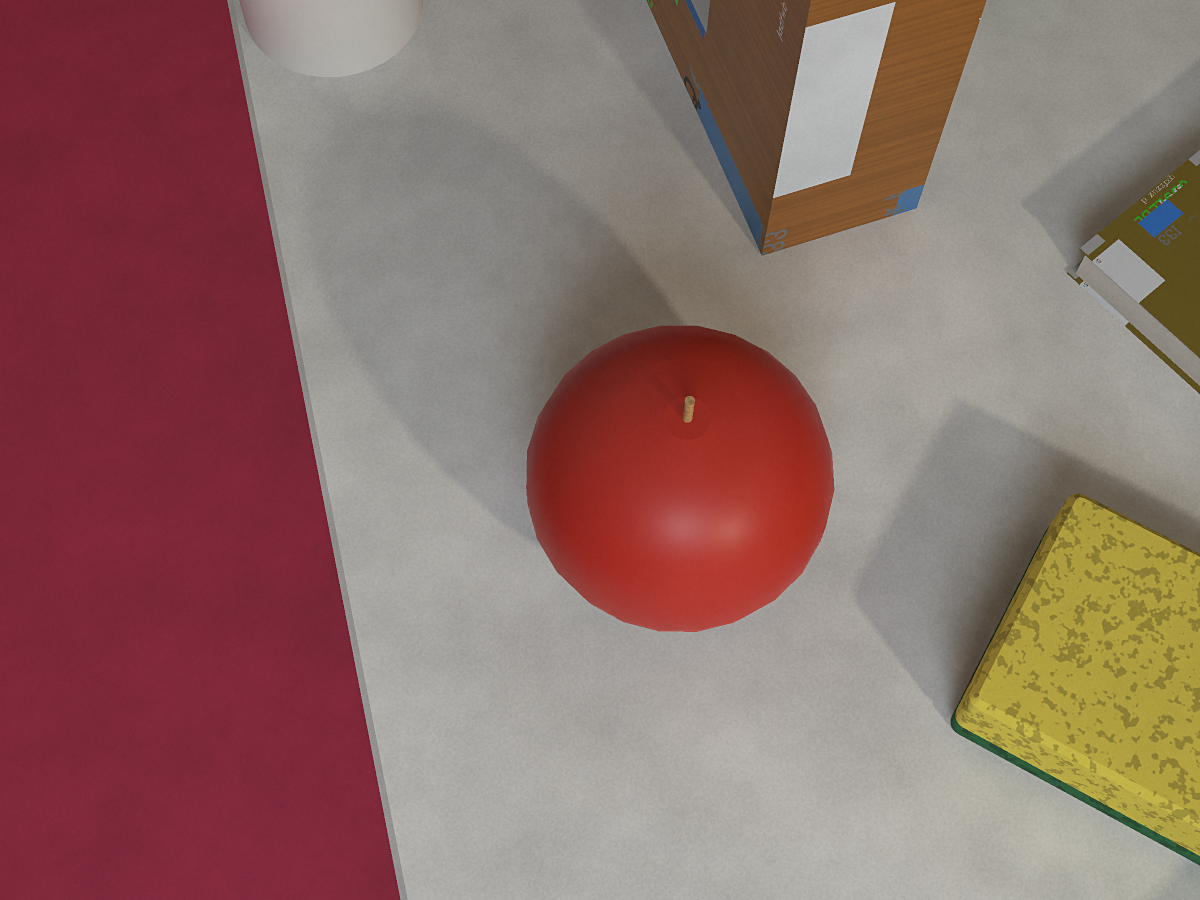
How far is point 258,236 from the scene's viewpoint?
1.24 m

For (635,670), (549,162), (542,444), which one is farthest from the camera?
(549,162)

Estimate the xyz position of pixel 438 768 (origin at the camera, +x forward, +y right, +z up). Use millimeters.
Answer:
(474, -44, -88)

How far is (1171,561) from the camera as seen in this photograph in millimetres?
471

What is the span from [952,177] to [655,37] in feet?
0.36

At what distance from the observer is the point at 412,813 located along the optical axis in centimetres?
46.9

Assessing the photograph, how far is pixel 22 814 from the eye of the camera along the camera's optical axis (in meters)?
1.07

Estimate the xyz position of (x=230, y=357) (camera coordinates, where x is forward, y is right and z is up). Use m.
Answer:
(1.199, -0.257, 0.064)

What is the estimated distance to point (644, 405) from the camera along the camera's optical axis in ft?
1.43

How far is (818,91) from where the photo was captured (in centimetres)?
46.6

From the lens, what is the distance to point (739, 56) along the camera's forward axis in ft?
1.64

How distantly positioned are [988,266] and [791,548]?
0.15 meters

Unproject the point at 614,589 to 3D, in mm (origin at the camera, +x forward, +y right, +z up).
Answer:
(444, 4, -36)

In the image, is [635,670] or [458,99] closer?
[635,670]

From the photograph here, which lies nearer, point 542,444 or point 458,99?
point 542,444

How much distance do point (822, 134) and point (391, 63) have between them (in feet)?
0.53

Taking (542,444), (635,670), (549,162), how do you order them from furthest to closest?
(549,162)
(635,670)
(542,444)

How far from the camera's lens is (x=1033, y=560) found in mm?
486

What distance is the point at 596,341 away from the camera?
52.8cm

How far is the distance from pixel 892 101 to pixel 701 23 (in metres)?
0.07

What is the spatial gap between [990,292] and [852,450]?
0.07m

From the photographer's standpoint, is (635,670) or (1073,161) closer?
(635,670)

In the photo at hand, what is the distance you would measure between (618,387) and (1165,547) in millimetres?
159
